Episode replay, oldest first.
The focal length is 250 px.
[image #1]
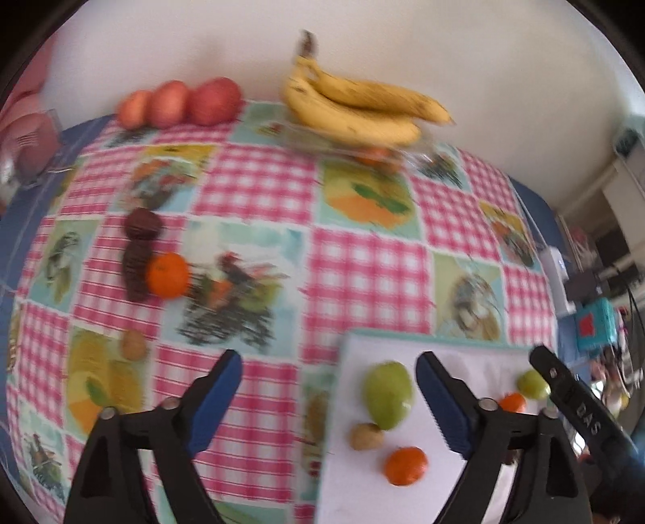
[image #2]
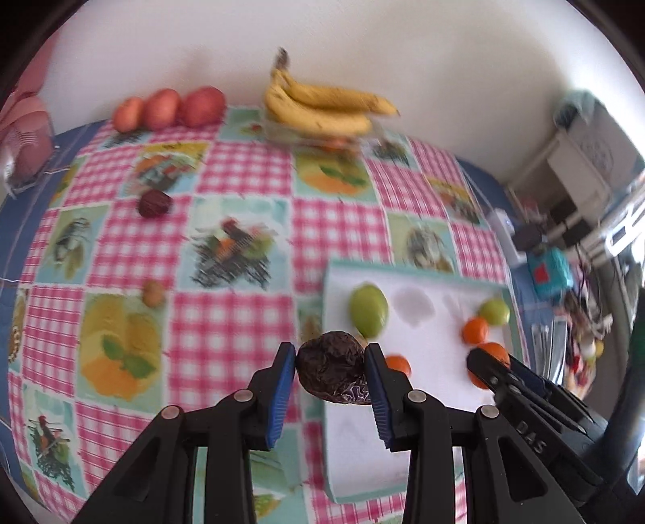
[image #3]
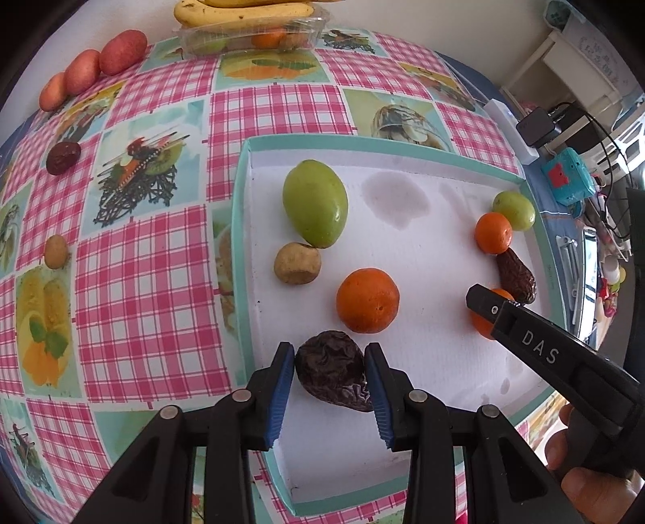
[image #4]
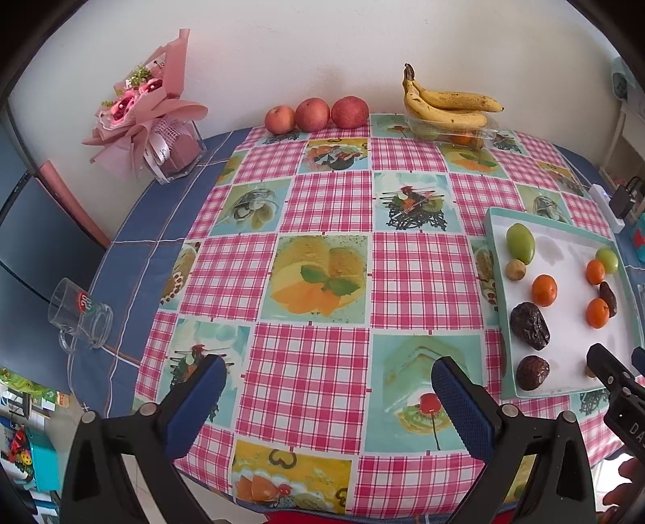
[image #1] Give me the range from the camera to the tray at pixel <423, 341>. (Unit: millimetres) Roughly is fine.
195 mm
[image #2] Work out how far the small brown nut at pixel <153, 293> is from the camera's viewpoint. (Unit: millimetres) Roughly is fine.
187 mm
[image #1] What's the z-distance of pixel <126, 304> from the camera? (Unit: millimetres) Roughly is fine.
173 mm
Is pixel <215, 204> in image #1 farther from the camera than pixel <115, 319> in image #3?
yes
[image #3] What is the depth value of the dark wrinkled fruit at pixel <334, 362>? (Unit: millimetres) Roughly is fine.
113 mm
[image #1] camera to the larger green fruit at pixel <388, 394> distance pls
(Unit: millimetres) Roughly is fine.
158 mm
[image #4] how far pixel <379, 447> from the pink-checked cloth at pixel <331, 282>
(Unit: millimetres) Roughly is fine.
178 mm
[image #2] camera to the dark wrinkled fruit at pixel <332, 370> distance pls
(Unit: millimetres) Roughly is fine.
107 mm
